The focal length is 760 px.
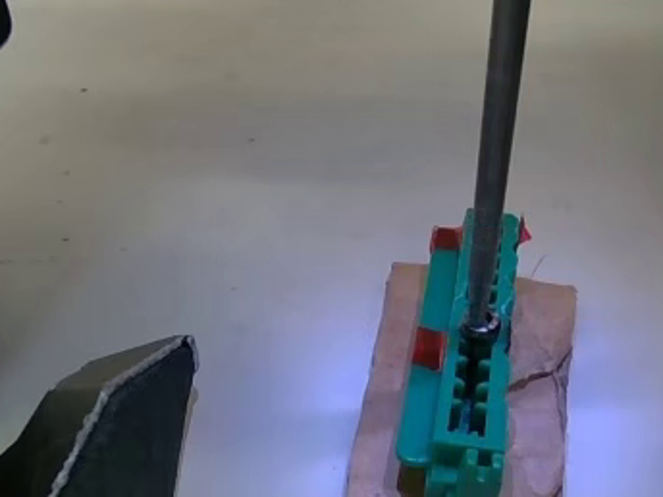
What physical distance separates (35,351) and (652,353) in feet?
0.311

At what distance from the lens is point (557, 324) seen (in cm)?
11.3

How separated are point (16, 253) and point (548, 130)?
107 millimetres

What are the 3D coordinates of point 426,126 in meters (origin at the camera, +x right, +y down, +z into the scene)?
(0.020, -0.026, 0.164)

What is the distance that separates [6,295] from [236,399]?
4.7 centimetres

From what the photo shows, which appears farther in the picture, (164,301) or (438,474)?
(164,301)

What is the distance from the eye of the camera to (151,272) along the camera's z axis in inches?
5.22

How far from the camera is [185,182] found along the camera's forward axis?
0.152 m

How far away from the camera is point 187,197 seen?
14.8 centimetres

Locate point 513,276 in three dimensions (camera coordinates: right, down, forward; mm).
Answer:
(25, 4, 103)

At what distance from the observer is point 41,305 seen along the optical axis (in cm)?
12.7

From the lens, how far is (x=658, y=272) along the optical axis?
127 millimetres

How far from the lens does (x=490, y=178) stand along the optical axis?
85 millimetres

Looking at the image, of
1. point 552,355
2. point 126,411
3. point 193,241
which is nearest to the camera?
point 126,411

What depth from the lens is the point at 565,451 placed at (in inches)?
3.93

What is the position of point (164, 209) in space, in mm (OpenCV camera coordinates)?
(-31, -7, 146)

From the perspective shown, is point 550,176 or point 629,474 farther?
point 550,176

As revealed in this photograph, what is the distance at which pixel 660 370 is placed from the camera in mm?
110

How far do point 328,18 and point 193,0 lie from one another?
0.039 metres

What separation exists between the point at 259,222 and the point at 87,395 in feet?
0.215

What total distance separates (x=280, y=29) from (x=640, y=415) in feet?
0.453

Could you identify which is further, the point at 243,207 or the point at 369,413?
the point at 243,207

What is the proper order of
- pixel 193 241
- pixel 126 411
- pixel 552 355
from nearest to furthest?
pixel 126 411
pixel 552 355
pixel 193 241
